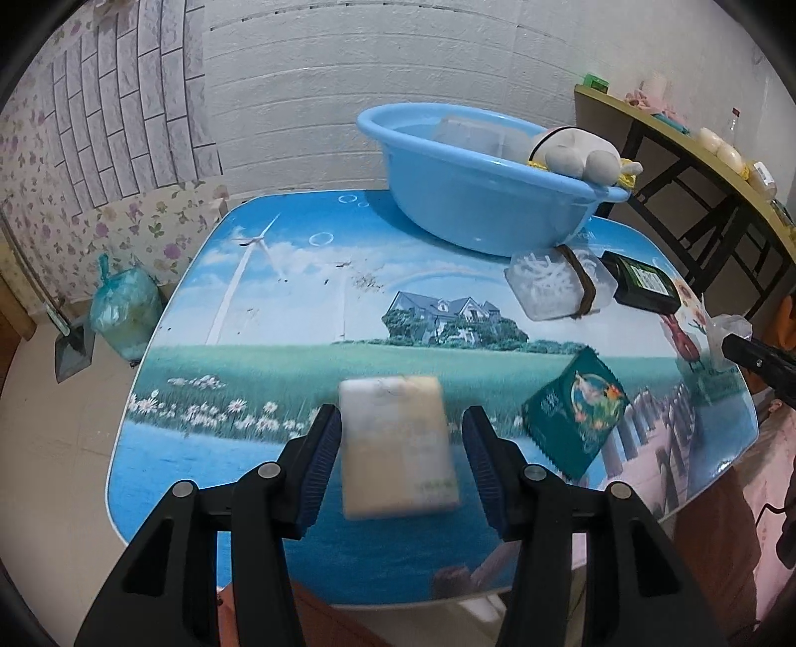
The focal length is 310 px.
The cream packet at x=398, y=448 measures 40mm across.
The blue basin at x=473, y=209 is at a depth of 199mm.
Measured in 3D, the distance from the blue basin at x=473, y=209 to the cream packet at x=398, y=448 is 168mm.
